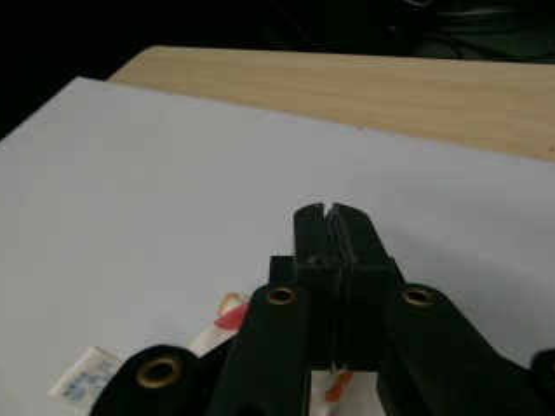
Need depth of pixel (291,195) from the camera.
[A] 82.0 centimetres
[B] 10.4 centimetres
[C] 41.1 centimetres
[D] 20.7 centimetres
[D]
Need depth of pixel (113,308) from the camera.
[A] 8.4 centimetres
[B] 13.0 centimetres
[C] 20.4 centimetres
[C]
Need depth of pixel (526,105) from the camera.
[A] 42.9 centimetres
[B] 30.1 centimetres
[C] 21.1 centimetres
[C]
